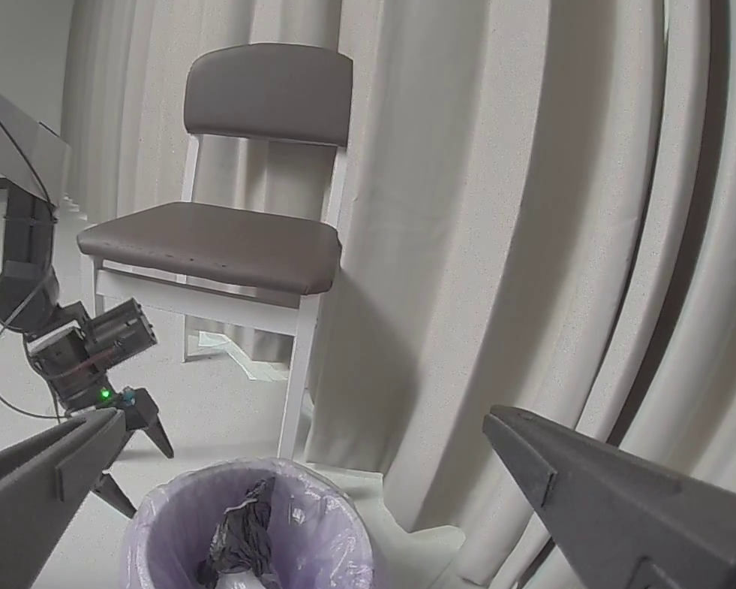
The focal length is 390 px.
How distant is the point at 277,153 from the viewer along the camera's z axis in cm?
80.8

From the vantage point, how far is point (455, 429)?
1.786 feet

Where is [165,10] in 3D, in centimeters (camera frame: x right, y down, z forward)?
(-61.2, -87.1, 88.8)

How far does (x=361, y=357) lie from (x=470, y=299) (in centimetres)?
21.7

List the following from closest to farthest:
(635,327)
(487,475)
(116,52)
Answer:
(635,327), (487,475), (116,52)

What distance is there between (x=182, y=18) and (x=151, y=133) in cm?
38.9

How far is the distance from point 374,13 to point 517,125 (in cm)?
36.5

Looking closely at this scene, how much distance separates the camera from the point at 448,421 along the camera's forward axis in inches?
21.56

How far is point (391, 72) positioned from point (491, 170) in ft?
0.637

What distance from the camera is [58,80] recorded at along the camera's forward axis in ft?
6.574

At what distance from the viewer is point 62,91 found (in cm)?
206.2

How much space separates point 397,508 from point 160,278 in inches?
21.22

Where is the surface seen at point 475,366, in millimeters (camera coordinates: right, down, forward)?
(138, 93, 504)

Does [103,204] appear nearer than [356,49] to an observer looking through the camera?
No

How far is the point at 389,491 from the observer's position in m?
0.675

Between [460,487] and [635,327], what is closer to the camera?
[635,327]

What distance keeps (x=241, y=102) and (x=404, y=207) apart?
1.434 feet

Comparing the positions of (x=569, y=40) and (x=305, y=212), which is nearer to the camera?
(x=569, y=40)

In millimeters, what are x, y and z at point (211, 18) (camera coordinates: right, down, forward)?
(-373, -680, 753)

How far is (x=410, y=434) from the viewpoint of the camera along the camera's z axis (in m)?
0.639

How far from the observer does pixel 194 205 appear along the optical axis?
0.740m

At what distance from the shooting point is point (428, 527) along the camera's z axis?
2.090ft

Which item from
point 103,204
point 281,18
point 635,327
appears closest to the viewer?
point 635,327
